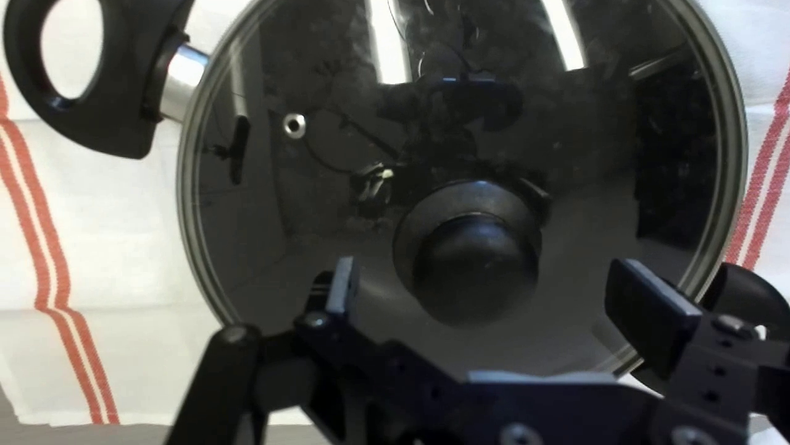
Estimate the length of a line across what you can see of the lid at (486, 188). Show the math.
Actual span ≈ 23.6 cm
Endpoints: (180, 188), (740, 188)
Span in pixels = 740 − 180 = 560 px
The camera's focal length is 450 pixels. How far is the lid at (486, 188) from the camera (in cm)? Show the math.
Distance from the camera = focal length × actual span / span in pixels = 450 × 23.6 / 560 = 19.0 cm
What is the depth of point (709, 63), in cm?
17.7
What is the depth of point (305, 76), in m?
0.171
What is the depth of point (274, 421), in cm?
40.1
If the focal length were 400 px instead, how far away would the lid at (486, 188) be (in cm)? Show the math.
Distance from the camera = focal length × actual span / span in pixels = 400 × 23.6 / 560 = 16.9 cm
